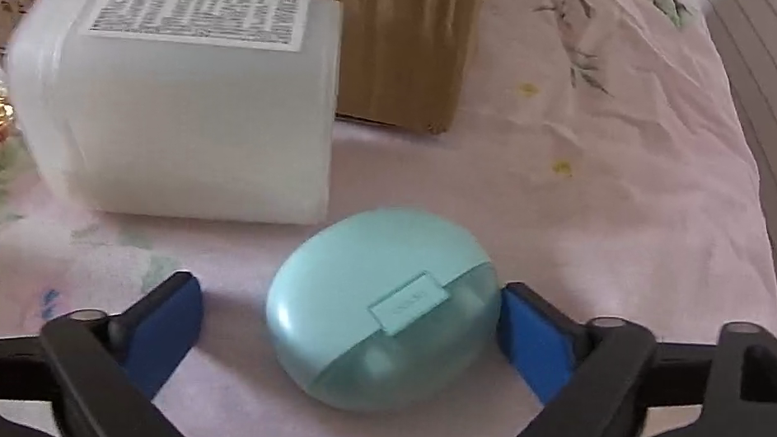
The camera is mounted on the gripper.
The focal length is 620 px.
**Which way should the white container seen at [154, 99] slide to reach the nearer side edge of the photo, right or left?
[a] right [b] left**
b

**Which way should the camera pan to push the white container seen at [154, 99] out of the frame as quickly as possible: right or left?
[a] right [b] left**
a

